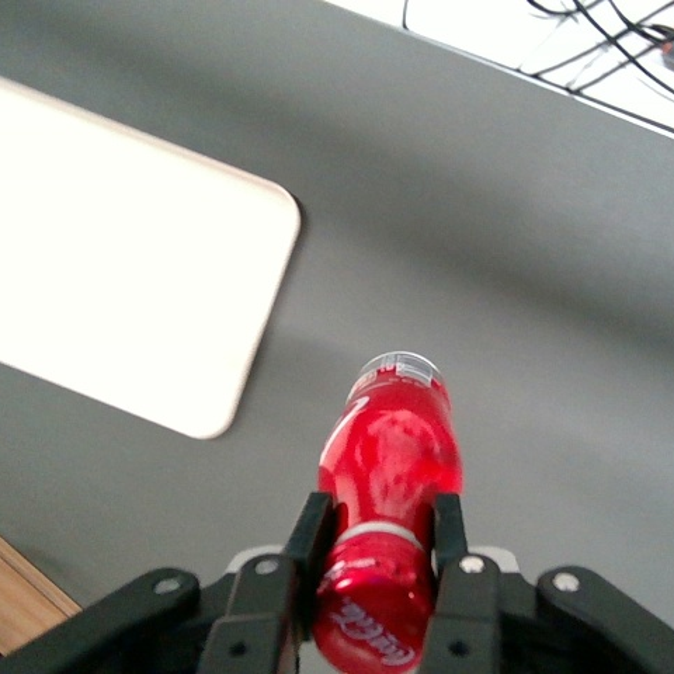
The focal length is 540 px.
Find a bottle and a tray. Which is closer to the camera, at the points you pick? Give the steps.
Bottle: pixel (386, 471), depth: about 14.5 cm
Tray: pixel (96, 253), depth: about 53.8 cm
Compare the depths: 14.5 < 53.8
Answer: bottle
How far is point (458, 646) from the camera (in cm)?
7.7
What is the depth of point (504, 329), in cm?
53.4
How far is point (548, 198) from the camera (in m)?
0.524
